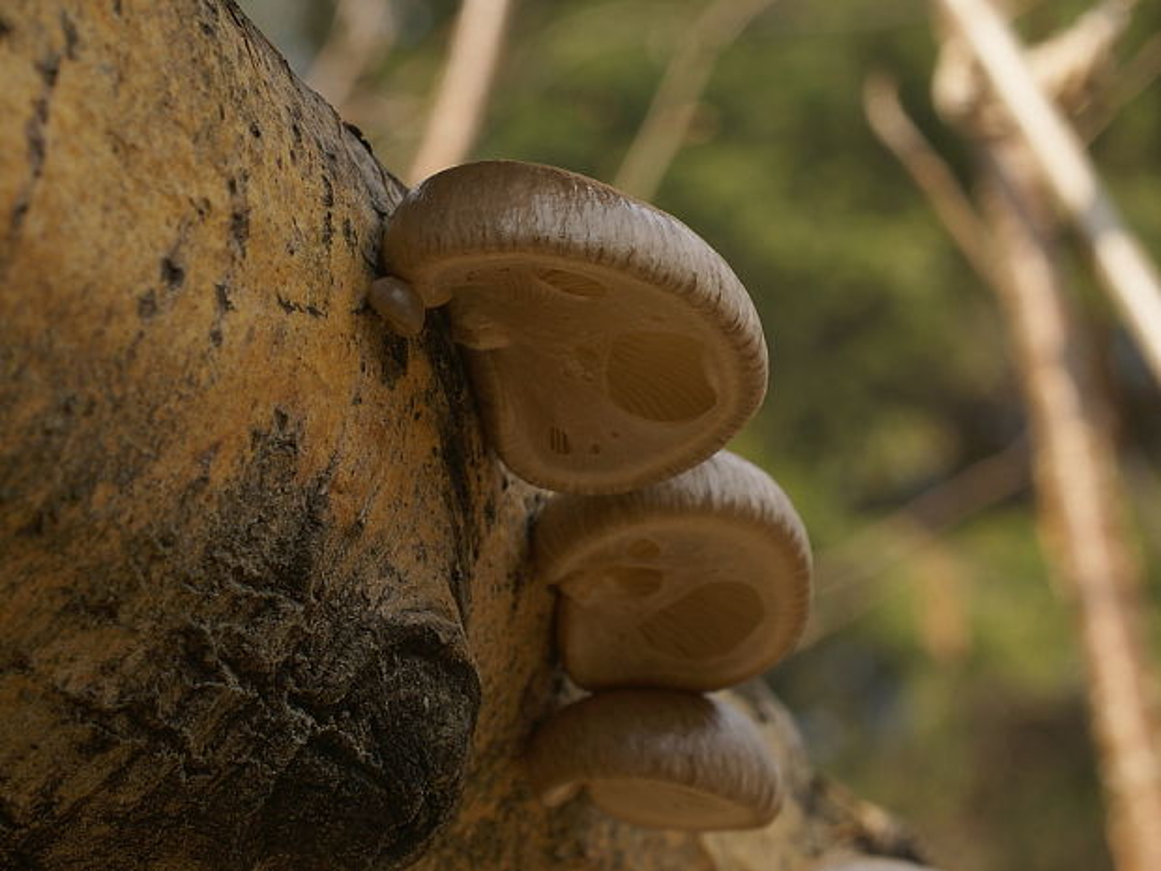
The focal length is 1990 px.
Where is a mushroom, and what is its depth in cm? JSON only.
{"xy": [581, 323], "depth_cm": 26.9}
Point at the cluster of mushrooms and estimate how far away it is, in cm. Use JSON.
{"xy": [622, 471], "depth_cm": 27.9}
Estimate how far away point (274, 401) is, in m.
0.239
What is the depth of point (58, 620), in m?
0.226
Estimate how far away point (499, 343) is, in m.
0.273
